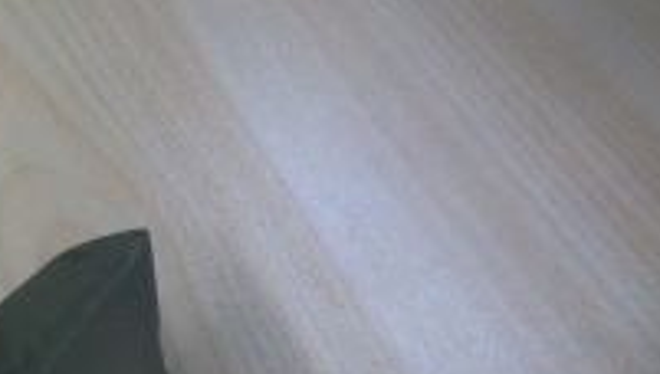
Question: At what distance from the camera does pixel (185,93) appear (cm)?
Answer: 13 centimetres

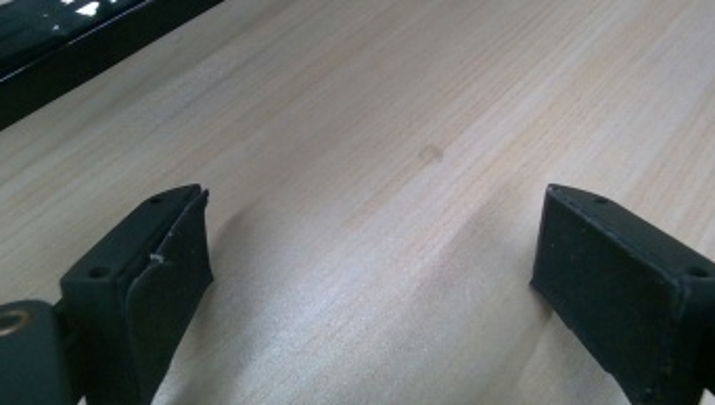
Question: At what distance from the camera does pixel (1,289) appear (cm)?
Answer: 10 centimetres

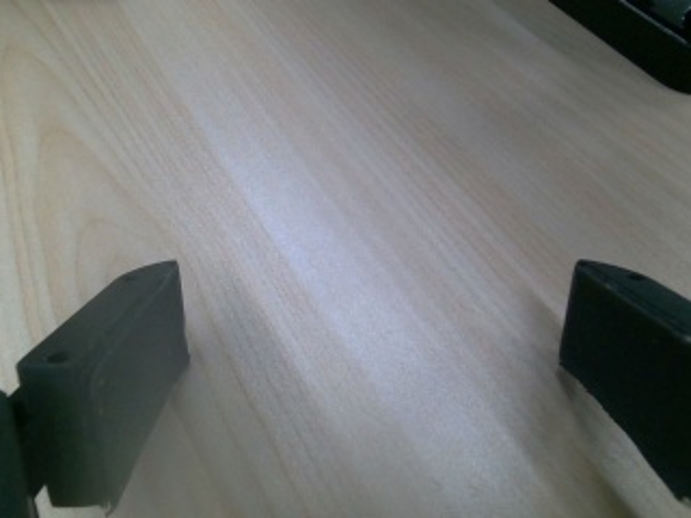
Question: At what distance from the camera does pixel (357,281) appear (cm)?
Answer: 11 centimetres

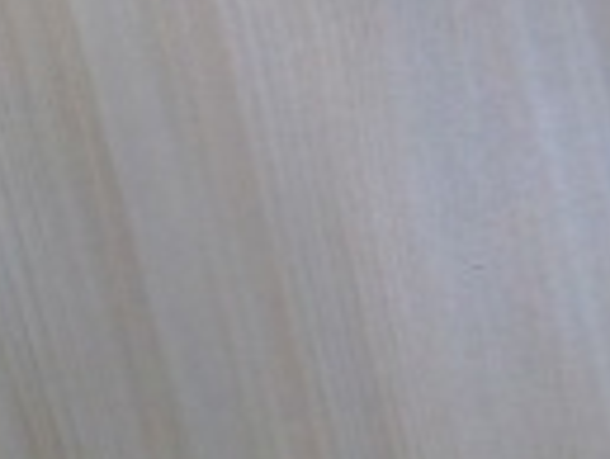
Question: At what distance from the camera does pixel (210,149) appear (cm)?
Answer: 21 centimetres

